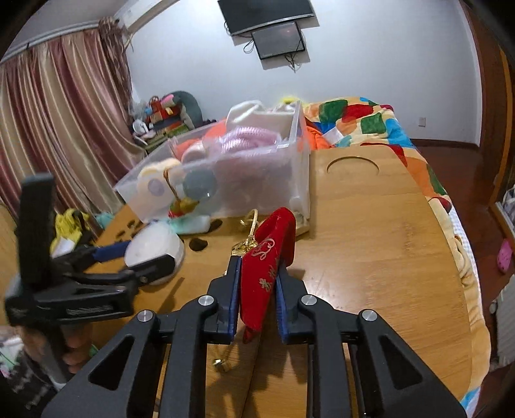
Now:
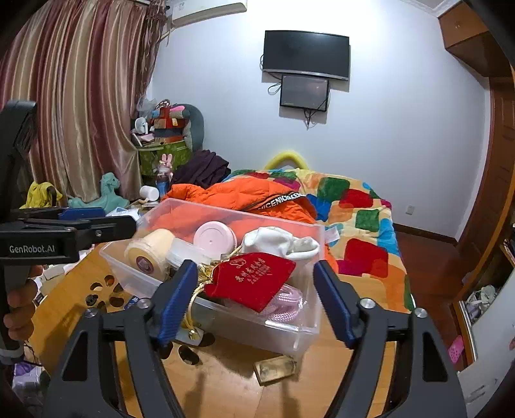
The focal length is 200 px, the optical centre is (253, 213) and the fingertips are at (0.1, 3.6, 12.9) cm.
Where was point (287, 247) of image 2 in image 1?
[257, 108]
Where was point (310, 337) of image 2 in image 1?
[288, 152]
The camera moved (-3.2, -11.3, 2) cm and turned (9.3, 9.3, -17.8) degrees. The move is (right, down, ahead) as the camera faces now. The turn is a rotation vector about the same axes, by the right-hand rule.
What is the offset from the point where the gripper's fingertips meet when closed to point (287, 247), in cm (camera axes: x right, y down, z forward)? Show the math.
Same point in image 1: (257, 108)
Lens distortion: too large to triangulate
Estimated depth ≈ 20.0 cm
Right of the camera = (x − centre x) × depth ÷ focal length = (287 − 253) × 20.0 ÷ 200 = 3.4 cm
Down from the camera = (y − centre y) × depth ÷ focal length = (247 − 213) × 20.0 ÷ 200 = 3.4 cm
From the fingertips = (right, down, depth) − fingertips = (3.4, 3.4, 20.0) − (0.1, 3.6, 12.9) = (3.3, -0.2, 7.1) cm
Between the fingers? no
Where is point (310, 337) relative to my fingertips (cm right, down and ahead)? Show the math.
Same point in image 1: (288, 152)
Lens distortion: too large to triangulate
Estimated depth ≈ 13.3 cm
Right of the camera ≈ 4.5 cm
Down from the camera ≈ 10.0 cm
From the fingertips = (right, down, depth) − fingertips = (4.5, 10.0, 13.3) − (0.1, 3.6, 12.9) = (4.4, 6.4, 0.4) cm
Between the fingers? no
